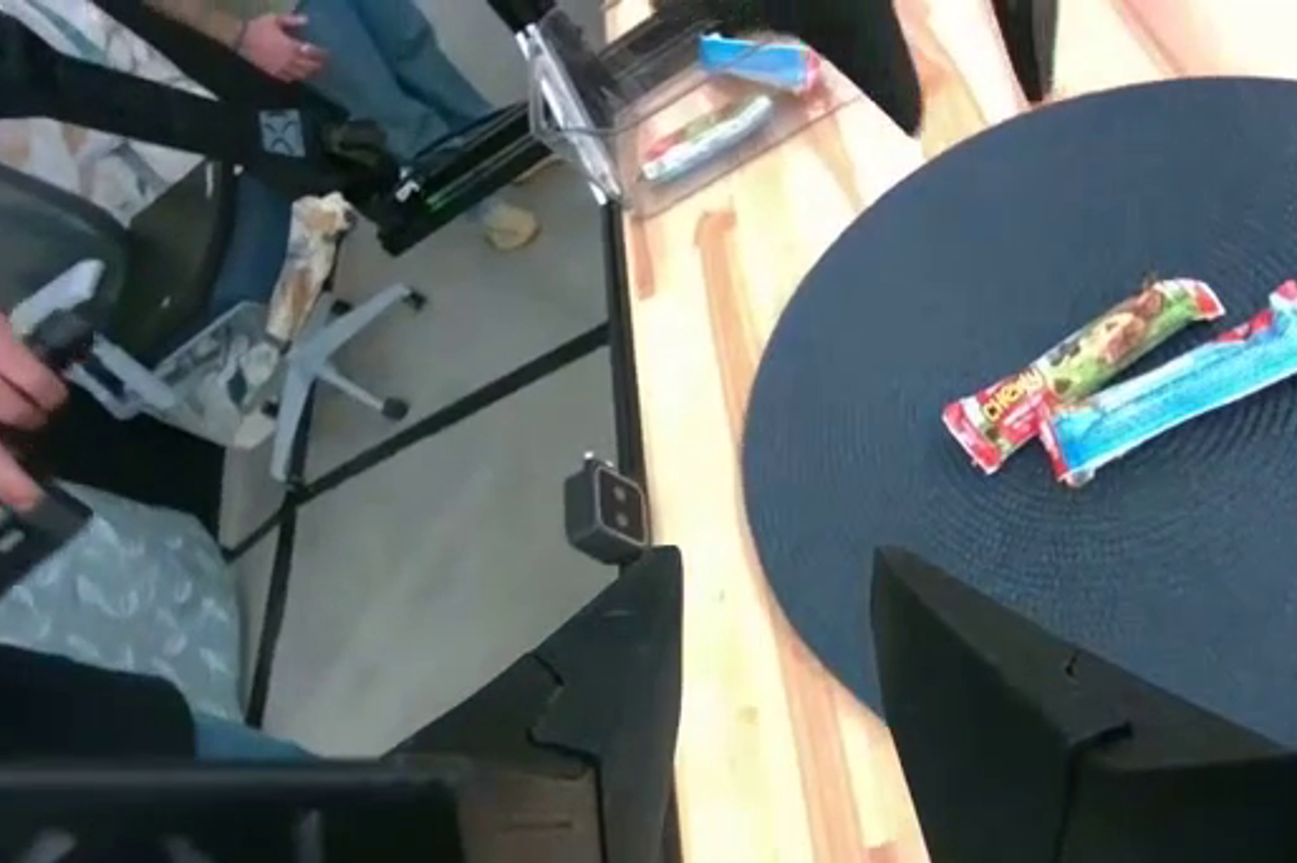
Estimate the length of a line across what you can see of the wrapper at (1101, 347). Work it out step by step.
Actual span: about 13.3 cm
Opposite edges: (963, 443), (1200, 280)
Apparent span = sqrt((1200 - 963)^2 + (443 - 280)^2) = 288 px
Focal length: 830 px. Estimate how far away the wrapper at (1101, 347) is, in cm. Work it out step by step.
Distance = focal length * actual span / apparent span = 830 * 13.3 / 288 = 38.3 cm
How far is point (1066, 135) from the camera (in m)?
0.48
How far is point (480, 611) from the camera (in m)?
1.74
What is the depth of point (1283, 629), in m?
0.32
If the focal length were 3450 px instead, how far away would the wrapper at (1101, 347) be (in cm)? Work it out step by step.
Distance = focal length * actual span / apparent span = 3450 * 13.3 / 288 = 159.3 cm
